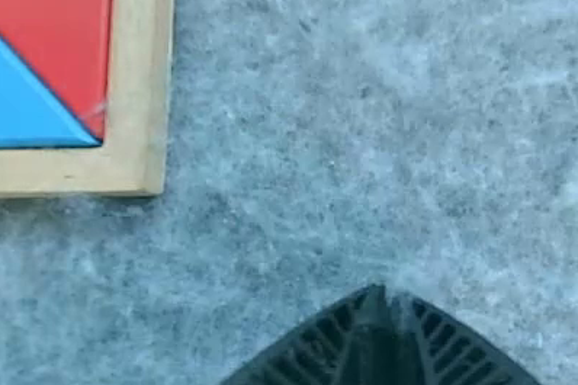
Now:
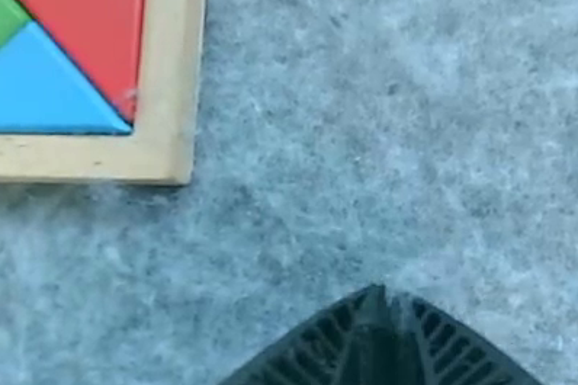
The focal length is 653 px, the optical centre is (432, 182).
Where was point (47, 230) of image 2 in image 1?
[23, 245]
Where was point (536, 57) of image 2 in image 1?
[507, 55]
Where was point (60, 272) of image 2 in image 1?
[37, 287]
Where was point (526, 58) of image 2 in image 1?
[497, 57]
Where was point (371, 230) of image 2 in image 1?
[347, 233]
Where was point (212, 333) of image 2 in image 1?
[192, 342]
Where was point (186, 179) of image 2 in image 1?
[159, 189]
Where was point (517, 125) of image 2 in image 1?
[490, 124]
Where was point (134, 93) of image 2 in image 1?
[102, 107]
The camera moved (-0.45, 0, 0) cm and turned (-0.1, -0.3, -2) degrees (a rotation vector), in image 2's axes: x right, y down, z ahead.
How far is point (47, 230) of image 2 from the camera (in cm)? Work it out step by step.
In image 1: (23, 245)
Lens distortion: small
With the camera's turn undone = (23, 245) rotated by (0.1, 0.3, 2) degrees = (26, 229)
Shift in x = 26 - 47 = -21 px
Pixels from centre = 26 - 432 = -406 px
Depth = (focal length · move right - pixels from centre · move ahead) / shift = (653 · (-0.45) - (-406) · 0) / (-21) = (-293.85 - 0) / (-21) = -293.85 / (-21) = 14.0 cm
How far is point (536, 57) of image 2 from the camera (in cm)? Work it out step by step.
In image 1: (507, 55)
Lens distortion: small
With the camera's turn undone = (507, 55) rotated by (0.1, 0.3, 2) degrees = (515, 56)
Shift in x = 515 - 536 = -21 px
Pixels from centre = 515 - 432 = 83 px
Depth = (focal length · move right - pixels from centre · move ahead) / shift = (653 · (-0.45) - 83 · 0) / (-21) = (-293.85 - 0) / (-21) = -293.85 / (-21) = 14.0 cm
